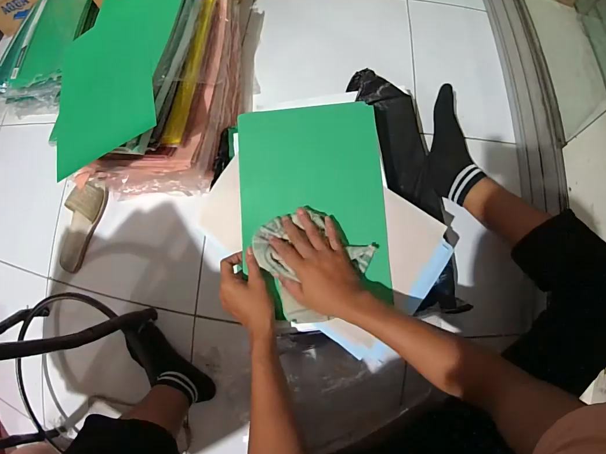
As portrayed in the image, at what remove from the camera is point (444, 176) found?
0.594 metres

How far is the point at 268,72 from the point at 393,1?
38.6cm

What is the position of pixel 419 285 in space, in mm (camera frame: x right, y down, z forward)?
(169, 88, 498)

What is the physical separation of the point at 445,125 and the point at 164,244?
59.1 cm

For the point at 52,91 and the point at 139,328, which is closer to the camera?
the point at 139,328

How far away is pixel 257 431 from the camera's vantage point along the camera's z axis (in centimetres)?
37.2

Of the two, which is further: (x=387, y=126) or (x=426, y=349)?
(x=387, y=126)

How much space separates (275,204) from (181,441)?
50.5 centimetres

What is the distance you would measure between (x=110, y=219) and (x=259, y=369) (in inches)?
19.25

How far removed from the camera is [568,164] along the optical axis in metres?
0.497

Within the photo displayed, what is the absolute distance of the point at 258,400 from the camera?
39.8cm

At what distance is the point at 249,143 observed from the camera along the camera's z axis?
1.855 feet

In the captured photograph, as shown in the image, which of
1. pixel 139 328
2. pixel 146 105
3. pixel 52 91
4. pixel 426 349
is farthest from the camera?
pixel 52 91

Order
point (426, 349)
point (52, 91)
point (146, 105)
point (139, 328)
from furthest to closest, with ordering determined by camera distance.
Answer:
point (52, 91) > point (139, 328) > point (146, 105) > point (426, 349)

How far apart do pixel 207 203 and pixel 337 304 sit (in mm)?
277

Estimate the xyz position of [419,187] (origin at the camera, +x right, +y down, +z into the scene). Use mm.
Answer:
(203, -65, 598)

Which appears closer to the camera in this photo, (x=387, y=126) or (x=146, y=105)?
(x=146, y=105)

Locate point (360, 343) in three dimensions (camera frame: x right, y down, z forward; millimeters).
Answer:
(81, 168, 489)

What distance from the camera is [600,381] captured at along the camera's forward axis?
397mm

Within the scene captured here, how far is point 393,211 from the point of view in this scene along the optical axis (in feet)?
1.723

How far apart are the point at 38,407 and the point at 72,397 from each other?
0.104m

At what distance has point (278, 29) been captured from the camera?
75.5cm

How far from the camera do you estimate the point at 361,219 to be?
1.730ft
